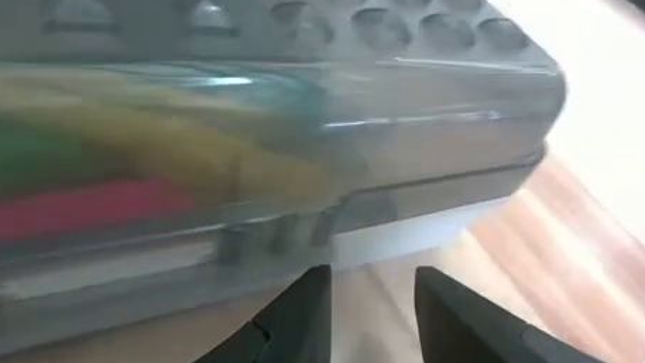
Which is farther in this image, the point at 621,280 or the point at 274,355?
the point at 621,280

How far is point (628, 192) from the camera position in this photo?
219mm

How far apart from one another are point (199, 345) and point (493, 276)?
0.10 meters

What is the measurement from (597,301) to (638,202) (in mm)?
87

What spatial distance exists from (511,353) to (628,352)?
116 mm

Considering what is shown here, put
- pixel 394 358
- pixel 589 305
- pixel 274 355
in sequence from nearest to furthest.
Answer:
pixel 274 355 → pixel 394 358 → pixel 589 305

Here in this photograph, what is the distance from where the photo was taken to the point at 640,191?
0.736 feet

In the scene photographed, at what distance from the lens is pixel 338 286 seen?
4.61 inches

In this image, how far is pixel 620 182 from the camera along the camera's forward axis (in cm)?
22.3

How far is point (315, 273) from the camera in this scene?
3.88 inches

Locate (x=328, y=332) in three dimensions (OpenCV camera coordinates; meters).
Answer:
(0.001, 0.030, 0.090)

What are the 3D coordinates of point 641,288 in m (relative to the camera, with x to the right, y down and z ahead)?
(0.123, 0.041, 0.171)

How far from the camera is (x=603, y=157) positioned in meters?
0.23

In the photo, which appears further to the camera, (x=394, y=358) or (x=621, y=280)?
(x=621, y=280)

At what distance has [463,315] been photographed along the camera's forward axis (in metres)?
0.08

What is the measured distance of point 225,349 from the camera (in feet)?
0.21

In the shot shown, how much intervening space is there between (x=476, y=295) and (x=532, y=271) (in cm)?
8.4

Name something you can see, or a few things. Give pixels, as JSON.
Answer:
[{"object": "school supplies", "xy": [62, 171]}]
